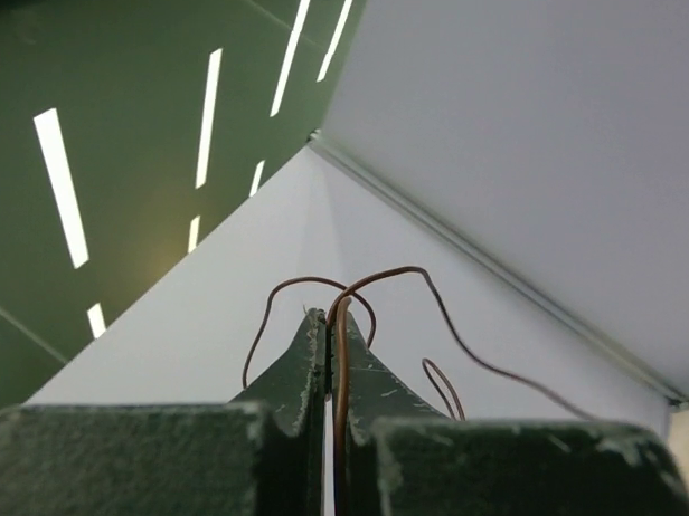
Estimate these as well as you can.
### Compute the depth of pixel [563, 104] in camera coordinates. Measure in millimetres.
About 764 millimetres

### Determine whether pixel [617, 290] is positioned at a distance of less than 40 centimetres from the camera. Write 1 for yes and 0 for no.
0

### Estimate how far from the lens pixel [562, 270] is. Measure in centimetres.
About 97.5 centimetres

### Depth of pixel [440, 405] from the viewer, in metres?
About 0.849 metres

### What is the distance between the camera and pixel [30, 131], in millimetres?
About 1280 millimetres

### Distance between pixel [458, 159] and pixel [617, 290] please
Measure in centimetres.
About 39.8 centimetres

